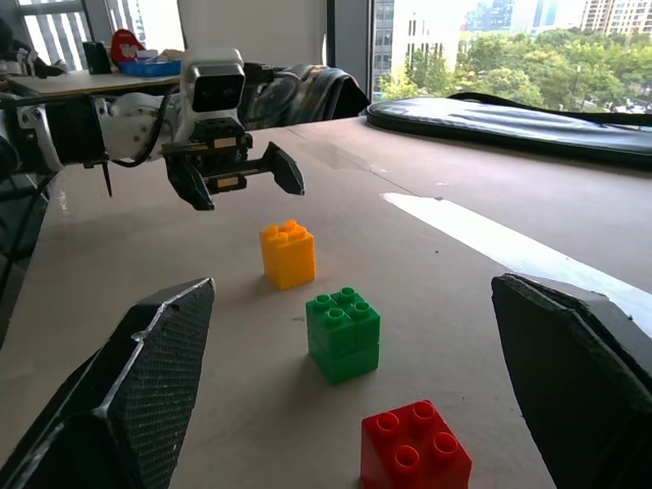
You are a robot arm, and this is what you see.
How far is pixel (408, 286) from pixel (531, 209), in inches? Somewhere around 8.2 inches.
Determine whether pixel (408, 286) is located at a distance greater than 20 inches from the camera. no
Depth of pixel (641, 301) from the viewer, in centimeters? 27.8 centimeters, roughly.
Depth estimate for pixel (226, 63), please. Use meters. Around 0.320 meters.
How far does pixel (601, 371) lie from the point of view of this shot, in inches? Roughly 2.4 inches.
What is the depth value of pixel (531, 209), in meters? Around 0.422 meters.
